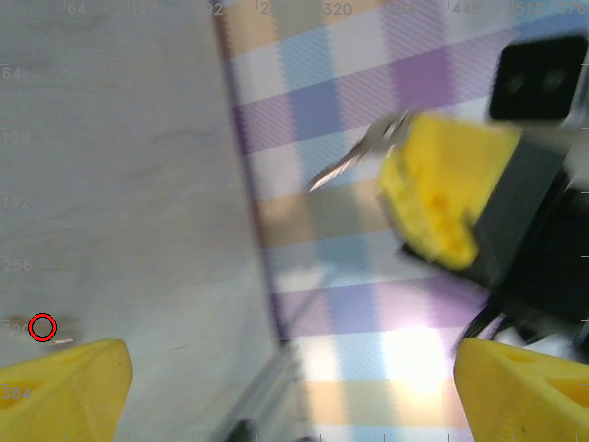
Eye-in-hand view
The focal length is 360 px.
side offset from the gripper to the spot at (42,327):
Left by 17.2cm.
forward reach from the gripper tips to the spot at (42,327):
12.3cm.
